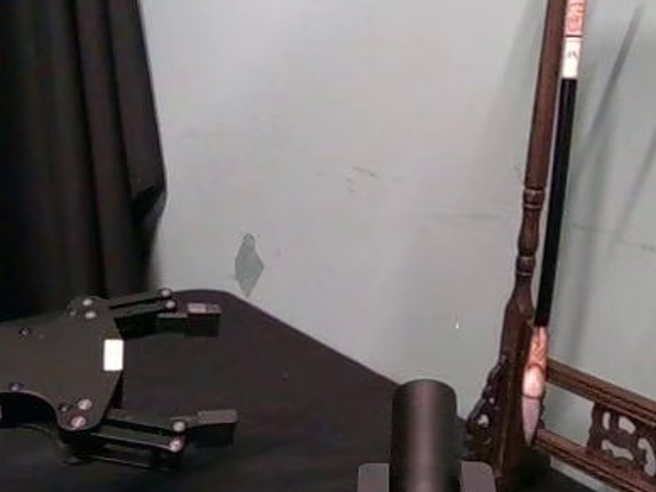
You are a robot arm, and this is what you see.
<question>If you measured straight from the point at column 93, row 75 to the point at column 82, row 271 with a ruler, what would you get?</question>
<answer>26.5 centimetres</answer>
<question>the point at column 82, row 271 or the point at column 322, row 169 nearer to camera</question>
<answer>the point at column 322, row 169</answer>
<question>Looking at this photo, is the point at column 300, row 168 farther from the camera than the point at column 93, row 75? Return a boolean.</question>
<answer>false</answer>
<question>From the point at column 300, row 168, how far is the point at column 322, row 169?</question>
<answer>3.8 centimetres</answer>
